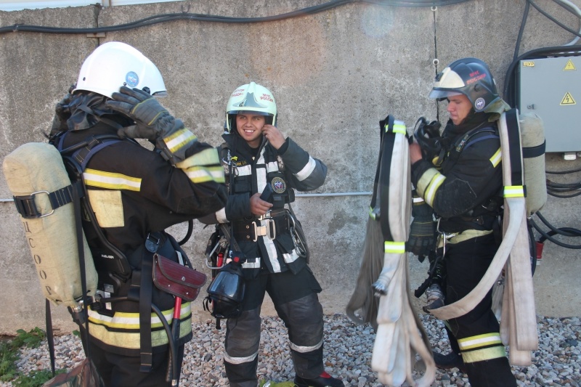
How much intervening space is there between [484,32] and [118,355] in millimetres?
3822

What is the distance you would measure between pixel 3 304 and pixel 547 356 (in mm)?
4926

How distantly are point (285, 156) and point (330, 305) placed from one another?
210 centimetres

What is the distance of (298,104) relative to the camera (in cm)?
421

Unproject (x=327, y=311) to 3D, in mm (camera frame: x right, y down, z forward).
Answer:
(359, 1159, 4449)

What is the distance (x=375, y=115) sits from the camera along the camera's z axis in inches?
165

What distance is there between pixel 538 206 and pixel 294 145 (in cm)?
150

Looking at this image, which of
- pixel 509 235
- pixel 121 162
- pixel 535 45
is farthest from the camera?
pixel 535 45

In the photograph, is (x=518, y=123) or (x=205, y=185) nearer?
(x=205, y=185)

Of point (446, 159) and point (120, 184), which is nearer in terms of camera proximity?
point (120, 184)

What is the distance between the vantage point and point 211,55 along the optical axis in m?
4.15

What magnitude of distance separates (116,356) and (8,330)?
3147 millimetres

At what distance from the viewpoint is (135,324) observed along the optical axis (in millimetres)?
2043

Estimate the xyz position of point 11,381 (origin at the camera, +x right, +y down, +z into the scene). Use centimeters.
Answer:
(-226, 153, 370)

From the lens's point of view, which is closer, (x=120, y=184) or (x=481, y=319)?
(x=120, y=184)

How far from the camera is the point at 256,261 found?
2846 millimetres

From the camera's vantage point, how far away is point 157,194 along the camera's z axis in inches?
76.4

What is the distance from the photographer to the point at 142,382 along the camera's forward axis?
207 cm

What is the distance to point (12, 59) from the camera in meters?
4.15

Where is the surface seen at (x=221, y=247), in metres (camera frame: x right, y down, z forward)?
(-0.45, 0.35, 2.95)

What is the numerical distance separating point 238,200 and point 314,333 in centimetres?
102

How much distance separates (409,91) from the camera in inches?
163

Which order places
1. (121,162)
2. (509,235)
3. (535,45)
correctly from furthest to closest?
(535,45) > (509,235) > (121,162)
